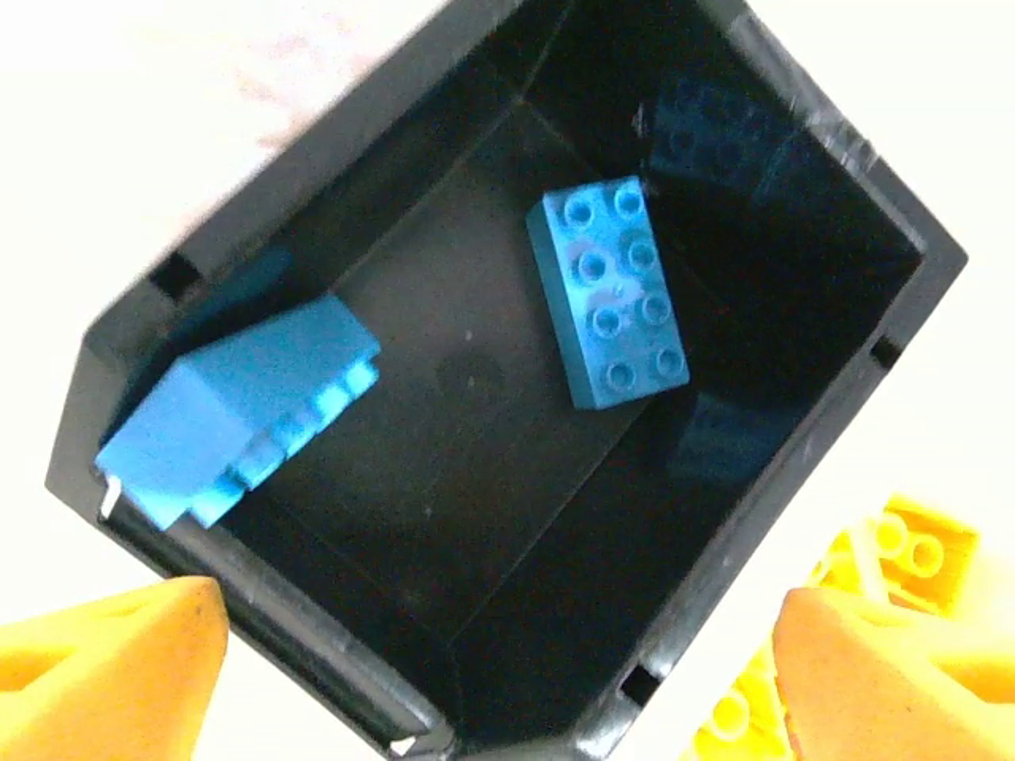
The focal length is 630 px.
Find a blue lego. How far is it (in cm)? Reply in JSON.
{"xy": [593, 241], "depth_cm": 18.4}
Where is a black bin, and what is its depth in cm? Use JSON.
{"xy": [484, 563], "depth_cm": 19.1}
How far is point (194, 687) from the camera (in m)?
0.086
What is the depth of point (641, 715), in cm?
12.2
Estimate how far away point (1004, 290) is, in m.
0.246
